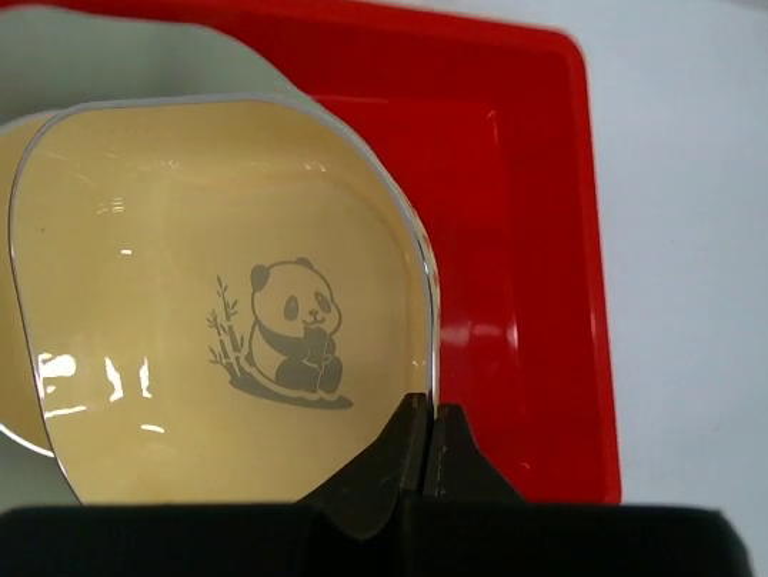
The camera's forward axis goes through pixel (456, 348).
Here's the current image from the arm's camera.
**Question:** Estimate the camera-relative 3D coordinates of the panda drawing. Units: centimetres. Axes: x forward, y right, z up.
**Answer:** (16.5, -4.8, -0.4)

